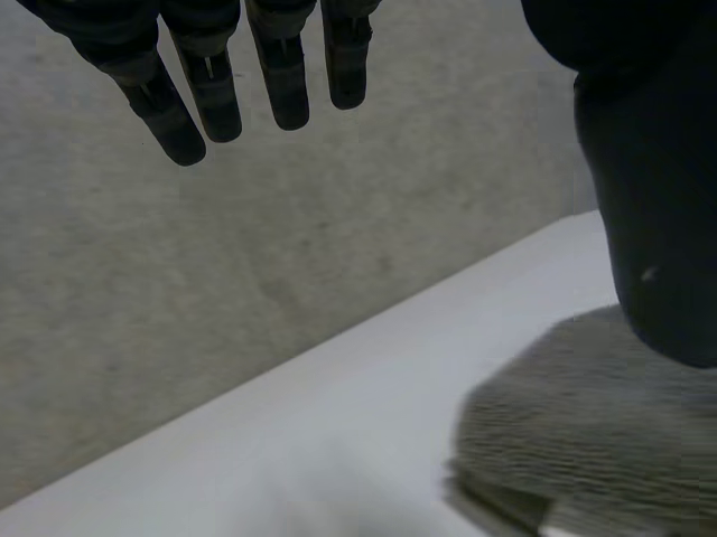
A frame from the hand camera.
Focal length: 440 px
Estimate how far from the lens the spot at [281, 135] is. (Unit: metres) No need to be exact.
The depth is 0.66 meters.

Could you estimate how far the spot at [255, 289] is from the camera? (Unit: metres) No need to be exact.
That's 0.65 meters.

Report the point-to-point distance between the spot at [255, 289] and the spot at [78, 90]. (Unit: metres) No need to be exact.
I'd say 0.34 meters.

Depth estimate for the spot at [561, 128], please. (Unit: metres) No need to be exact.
About 0.91 meters.

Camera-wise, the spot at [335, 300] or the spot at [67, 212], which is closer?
The spot at [67, 212] is in front.

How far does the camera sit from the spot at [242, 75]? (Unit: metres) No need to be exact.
The camera is 0.64 meters from the spot at [242, 75].

